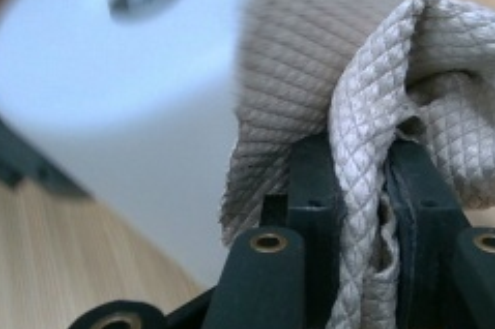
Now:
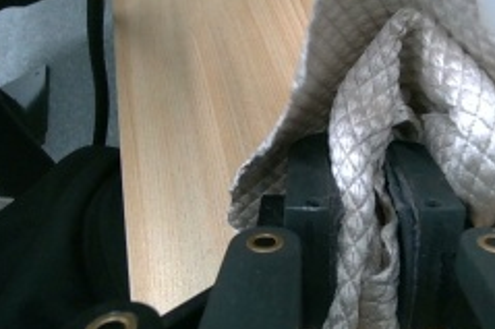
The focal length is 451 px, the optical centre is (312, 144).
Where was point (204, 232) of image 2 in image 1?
[8, 319]
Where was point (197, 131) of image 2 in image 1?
[7, 223]
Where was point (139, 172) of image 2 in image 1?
out of view
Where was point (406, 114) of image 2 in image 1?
moved
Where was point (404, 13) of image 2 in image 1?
moved
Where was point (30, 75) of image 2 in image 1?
out of view
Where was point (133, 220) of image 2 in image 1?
out of view
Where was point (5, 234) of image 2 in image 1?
out of view
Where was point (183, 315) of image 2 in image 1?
on the gripper
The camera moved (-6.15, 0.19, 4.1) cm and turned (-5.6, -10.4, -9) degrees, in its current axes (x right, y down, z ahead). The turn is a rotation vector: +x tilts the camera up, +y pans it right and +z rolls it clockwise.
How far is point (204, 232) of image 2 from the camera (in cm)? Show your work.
Match in image 1: (8, 319)
Lens distortion: small
Without the rotation = (8, 319) rotated by (5.6, 10.4, 9) degrees = (104, 219)
Disparity in x = 104 - 204 = -100 px
Pixels from centre = 104 - 312 = -208 px
Depth = (focal length · move right - pixels from centre · move ahead) / disparity = (451 · (-6.15) - (-208) · 4.1) / (-100) = (-2773.65 - (-852.8)) / (-100) = -1920.85 / (-100) = 19.2 cm
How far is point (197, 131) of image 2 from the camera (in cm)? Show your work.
Match in image 1: (7, 223)
Lens distortion: small
Without the rotation = (7, 223) rotated by (5.6, 10.4, 9) degrees = (112, 135)
Disparity in x = 112 - 197 = -85 px
Pixels from centre = 112 - 312 = -200 px
Depth = (focal length · move right - pixels from centre · move ahead) / disparity = (451 · (-6.15) - (-200) · 4.1) / (-85) = (-2773.65 - (-820)) / (-85) = -1953.65 / (-85) = 23.0 cm
